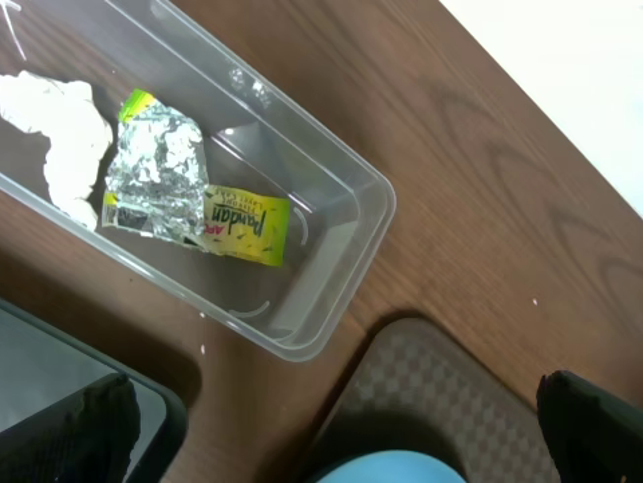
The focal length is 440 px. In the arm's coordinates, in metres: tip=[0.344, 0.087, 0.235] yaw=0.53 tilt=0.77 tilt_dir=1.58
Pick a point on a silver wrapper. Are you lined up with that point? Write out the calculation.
Silver wrapper: at (158, 169)
Spot straight below the gripper: (183, 346)
Error right in the picture ~ -0.030 m
Error up in the picture ~ 0.119 m
Picture right, in the arm's axes = (cos(yaw), sin(yaw)) = (cos(0.53), sin(0.53)) = (0.863, 0.506)
Picture up, in the arm's axes = (-sin(yaw), cos(yaw)) = (-0.506, 0.863)
Move = error right * picture right + error up * picture up = -0.030 * (0.863, 0.506) + 0.119 * (-0.506, 0.863) = (-0.086, 0.088) m
Goal = tip + move = (0.344, 0.087) + (-0.086, 0.088) = (0.258, 0.175) m
Distance to move = sqrt((-0.086)**2 + 0.088**2) = 0.123 m
Lined up (within 0.02 m)? 0.123 >= 0.02, so no
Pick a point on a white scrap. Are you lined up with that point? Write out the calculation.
White scrap: at (47, 108)
Spot straight below the gripper: (183, 346)
Error right in the picture ~ -0.099 m
Error up in the picture ~ 0.148 m
Picture right, in the arm's axes = (cos(yaw), sin(yaw)) = (cos(0.53), sin(0.53)) = (0.863, 0.506)
Picture up, in the arm's axes = (-sin(yaw), cos(yaw)) = (-0.506, 0.863)
Move = error right * picture right + error up * picture up = -0.099 * (0.863, 0.506) + 0.148 * (-0.506, 0.863) = (-0.160, 0.078) m
Goal = tip + move = (0.344, 0.087) + (-0.160, 0.078) = (0.184, 0.165) m
Distance to move = sqrt((-0.160)**2 + 0.078**2) = 0.178 m
Lined up (within 0.02 m)? 0.178 >= 0.02, so no
